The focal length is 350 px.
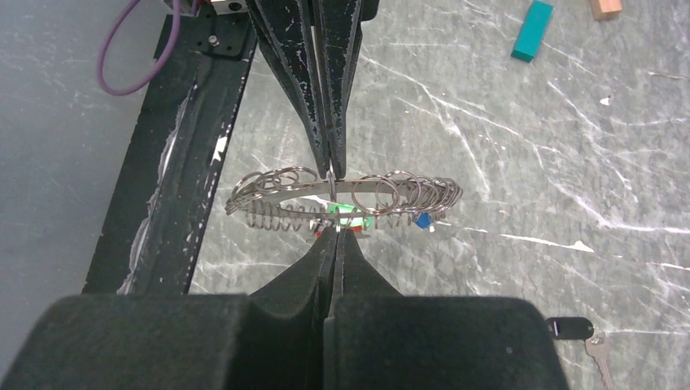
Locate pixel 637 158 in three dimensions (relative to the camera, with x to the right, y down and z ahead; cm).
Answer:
(32.8, -4.0, 40.0)

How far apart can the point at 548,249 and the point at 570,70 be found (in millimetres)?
221

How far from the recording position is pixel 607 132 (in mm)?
408

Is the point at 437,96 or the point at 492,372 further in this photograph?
the point at 437,96

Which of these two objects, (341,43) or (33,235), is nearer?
(341,43)

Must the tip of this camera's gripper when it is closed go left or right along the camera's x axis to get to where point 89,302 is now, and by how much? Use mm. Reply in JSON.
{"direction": "left", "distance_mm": 19}

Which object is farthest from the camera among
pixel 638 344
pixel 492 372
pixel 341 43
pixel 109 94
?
pixel 109 94

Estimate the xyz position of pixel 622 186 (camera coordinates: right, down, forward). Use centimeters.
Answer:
(30.6, -0.8, 39.5)

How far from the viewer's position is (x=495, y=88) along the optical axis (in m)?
0.425

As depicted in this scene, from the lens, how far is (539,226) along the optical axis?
1.282ft

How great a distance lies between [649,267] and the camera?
14.83 inches

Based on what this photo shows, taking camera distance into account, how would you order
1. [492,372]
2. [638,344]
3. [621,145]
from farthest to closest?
[621,145], [638,344], [492,372]

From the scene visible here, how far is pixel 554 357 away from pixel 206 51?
1.635 feet

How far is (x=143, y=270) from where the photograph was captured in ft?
1.307

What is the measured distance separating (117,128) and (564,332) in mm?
563

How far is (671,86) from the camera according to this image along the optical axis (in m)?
0.415

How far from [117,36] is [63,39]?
0.075m

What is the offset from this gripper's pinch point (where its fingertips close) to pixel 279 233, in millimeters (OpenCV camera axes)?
(-76, 27, 254)

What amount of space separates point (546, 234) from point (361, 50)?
308 millimetres

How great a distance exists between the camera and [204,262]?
0.401m

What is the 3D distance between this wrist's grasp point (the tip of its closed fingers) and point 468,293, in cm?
28.1

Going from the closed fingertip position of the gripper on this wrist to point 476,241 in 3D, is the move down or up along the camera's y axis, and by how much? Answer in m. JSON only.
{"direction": "down", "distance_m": 0.035}

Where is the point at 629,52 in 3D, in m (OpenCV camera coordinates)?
(0.339, -0.172, 0.426)

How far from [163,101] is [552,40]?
0.489 m

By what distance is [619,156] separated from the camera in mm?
402

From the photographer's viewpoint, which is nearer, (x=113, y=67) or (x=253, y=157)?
(x=253, y=157)

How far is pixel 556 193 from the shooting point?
397mm
